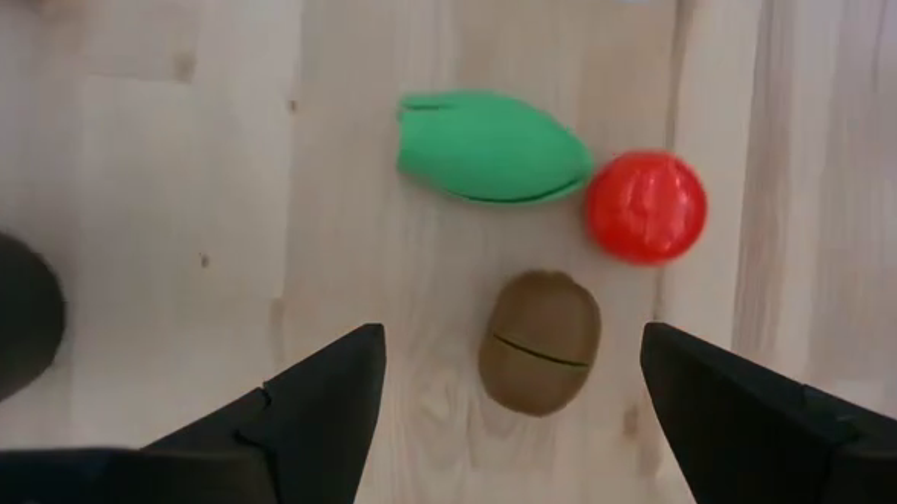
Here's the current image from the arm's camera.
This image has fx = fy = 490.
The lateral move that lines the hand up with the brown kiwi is 2 centimeters to the right.
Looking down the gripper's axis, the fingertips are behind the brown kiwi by 9 centimeters.
